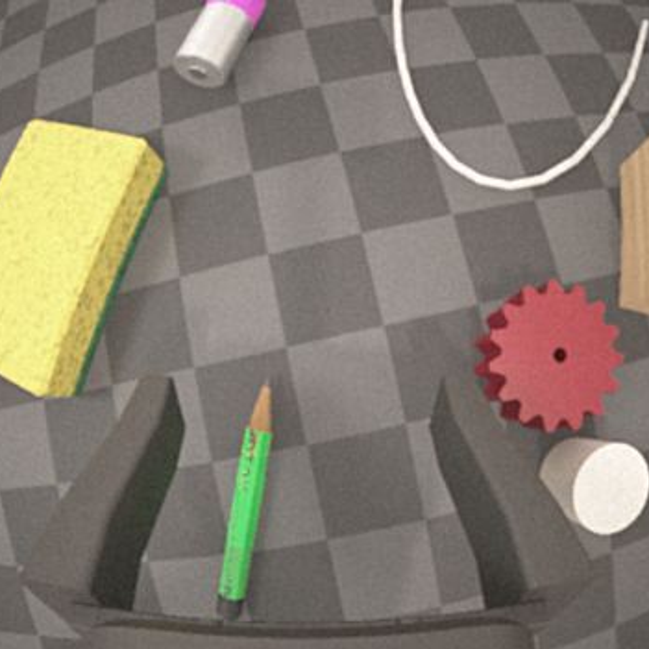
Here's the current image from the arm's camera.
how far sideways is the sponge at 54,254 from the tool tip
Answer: left: 9.8 cm
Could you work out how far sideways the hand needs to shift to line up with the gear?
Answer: right: 7.6 cm
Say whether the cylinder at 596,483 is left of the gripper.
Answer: no
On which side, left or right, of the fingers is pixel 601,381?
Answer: right
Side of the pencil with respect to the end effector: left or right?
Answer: left
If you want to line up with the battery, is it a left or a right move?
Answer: left
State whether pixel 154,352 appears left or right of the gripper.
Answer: left
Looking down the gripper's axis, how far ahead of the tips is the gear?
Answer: roughly 1.5 cm
